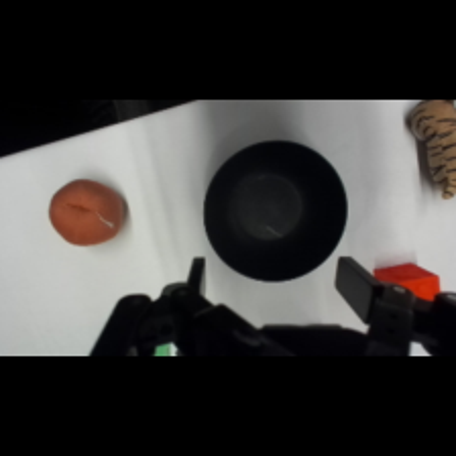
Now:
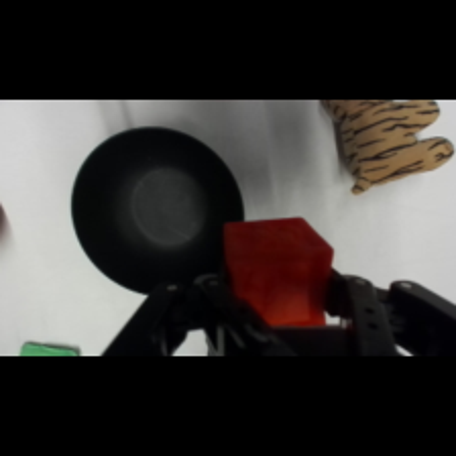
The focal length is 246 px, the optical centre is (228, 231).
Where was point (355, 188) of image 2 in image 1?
[445, 193]
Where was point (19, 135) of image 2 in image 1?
[153, 146]
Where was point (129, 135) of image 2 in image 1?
[258, 146]
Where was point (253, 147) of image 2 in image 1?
[344, 160]
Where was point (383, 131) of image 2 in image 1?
out of view
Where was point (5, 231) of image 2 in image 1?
[127, 223]
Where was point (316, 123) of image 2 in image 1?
[401, 140]
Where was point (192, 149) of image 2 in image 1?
[303, 159]
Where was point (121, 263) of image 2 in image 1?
[231, 252]
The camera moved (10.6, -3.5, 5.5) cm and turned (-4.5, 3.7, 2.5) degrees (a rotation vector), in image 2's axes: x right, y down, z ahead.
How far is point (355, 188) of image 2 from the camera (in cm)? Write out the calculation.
Match in image 1: (445, 193)
Lens distortion: small
With the camera's turn undone = (445, 193) rotated by (4.5, -3.7, -2.5) degrees = (419, 167)
Shift in x = 419 − 355 = 64 px
Pixels from centre = 419 − 228 = 191 px
Depth = (focal length × move right − pixels from centre × move ahead) / shift = (246 × 10.6 − 191 × 5.5) / 64 = (2607.6 − 1050.5) / 64 = 1557.1 / 64 = 24.3 cm
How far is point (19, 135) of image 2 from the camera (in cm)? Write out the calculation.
Match in image 1: (153, 146)
Lens distortion: small
With the camera's turn undone = (153, 146) rotated by (4.5, -3.7, -2.5) degrees = (128, 125)
Shift in x = 128 − 19 = 109 px
Pixels from centre = 128 − 228 = -100 px
Depth = (focal length × move right − pixels from centre × move ahead) / shift = (246 × 10.6 − (-100) × 5.5) / 109 = (2607.6 − (-550)) / 109 = 3157.6 / 109 = 29.0 cm
